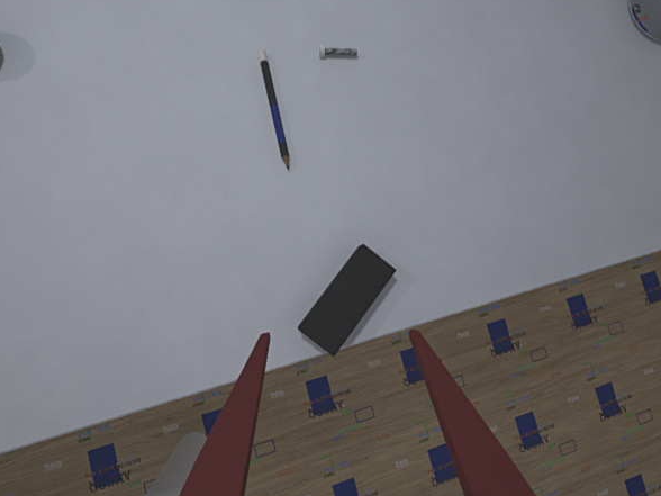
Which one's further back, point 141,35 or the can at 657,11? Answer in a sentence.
In terms of distance to the camera, between point 141,35 and the can at 657,11 the larger belongs to the can at 657,11.
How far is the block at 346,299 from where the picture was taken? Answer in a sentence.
The block at 346,299 has a depth from the camera of 261 millimeters.
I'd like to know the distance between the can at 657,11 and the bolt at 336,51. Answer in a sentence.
Measured in 3D, the distance from the can at 657,11 to the bolt at 336,51 is 343 millimeters.
